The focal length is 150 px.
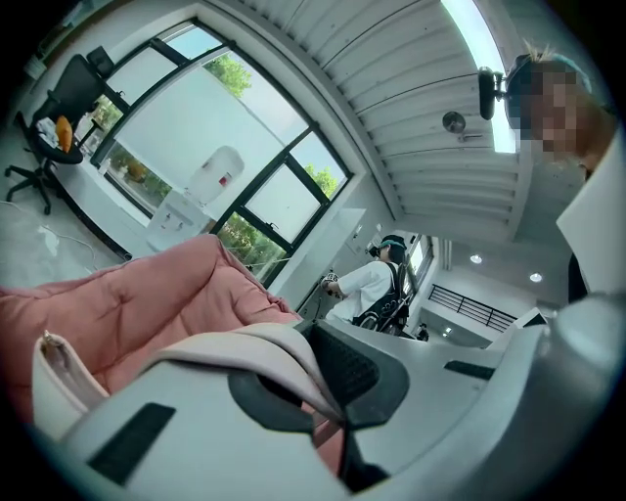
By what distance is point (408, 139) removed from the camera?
1.411 m

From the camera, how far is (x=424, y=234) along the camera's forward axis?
2200 millimetres

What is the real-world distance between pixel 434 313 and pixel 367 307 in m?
7.159

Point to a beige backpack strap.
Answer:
[257, 342]

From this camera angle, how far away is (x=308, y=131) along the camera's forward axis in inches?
66.87

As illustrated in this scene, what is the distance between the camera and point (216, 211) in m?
1.443

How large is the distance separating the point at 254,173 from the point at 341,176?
4.354ft

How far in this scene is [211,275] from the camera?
37.3 cm

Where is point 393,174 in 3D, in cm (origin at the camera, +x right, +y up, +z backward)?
(132.4, 116.7, -205.3)

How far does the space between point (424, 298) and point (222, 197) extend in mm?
8038

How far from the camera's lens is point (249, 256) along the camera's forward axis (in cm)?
180.8

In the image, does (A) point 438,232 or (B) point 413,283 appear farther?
(B) point 413,283

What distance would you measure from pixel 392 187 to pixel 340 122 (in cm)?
136.2

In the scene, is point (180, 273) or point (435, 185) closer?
point (180, 273)

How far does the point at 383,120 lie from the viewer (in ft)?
4.590

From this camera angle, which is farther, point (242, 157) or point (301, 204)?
point (301, 204)

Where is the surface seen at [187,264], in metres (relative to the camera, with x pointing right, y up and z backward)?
(-0.328, -0.046, -0.327)

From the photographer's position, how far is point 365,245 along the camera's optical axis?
5.439 feet
